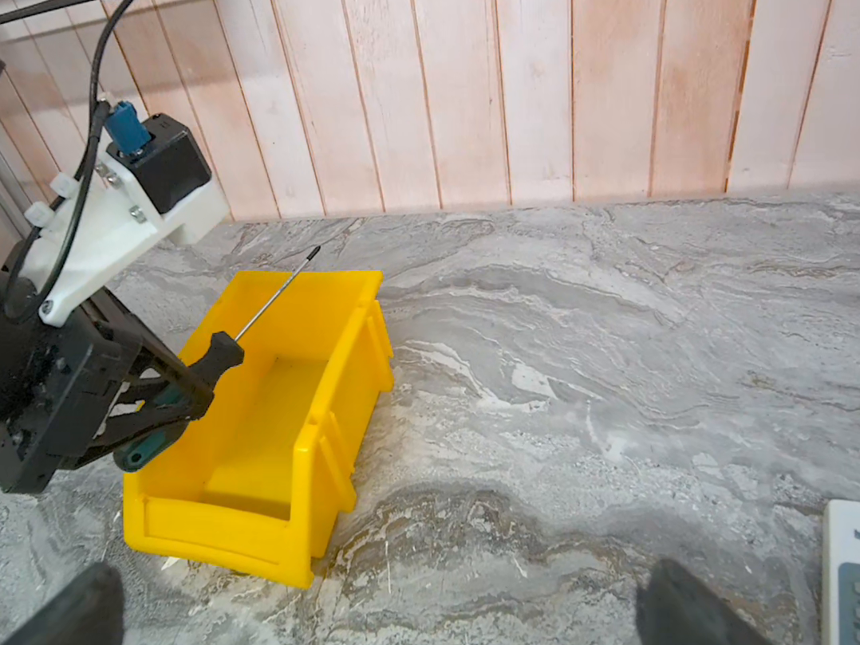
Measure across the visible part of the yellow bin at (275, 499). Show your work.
True size ≈ 18.2 cm
Edges: (216, 564), (308, 272)
Size in pixels = sqrt((308 - 216)^2 + (564 - 272)^2) = 306 px
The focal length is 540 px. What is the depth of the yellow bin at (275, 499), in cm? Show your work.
Depth = focal length * true size / size in pixels = 540 * 18.2 / 306 = 32.1 cm
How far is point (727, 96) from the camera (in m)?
0.47
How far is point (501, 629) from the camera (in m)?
0.26
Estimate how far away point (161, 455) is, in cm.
32.5
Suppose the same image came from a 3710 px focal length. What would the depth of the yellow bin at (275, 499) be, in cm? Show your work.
Depth = focal length * true size / size in pixels = 3710 * 18.2 / 306 = 220.7 cm
